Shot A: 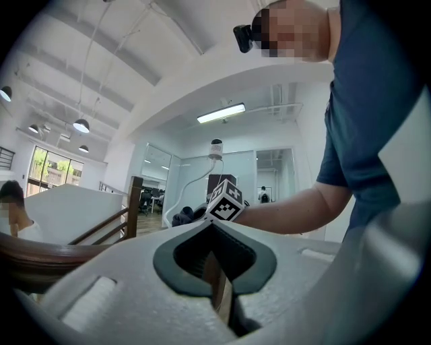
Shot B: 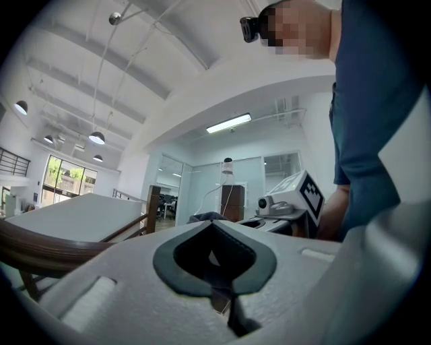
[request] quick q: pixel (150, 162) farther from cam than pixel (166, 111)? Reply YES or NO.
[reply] YES
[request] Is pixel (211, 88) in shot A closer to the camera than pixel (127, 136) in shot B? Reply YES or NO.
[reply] YES
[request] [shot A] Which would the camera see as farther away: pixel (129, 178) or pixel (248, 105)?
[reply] pixel (248, 105)
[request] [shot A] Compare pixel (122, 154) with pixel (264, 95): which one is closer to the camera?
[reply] pixel (264, 95)
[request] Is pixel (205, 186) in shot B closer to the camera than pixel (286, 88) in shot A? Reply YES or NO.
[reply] NO
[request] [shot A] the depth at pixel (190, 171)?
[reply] 3.21 m
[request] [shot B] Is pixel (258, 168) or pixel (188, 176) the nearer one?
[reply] pixel (258, 168)
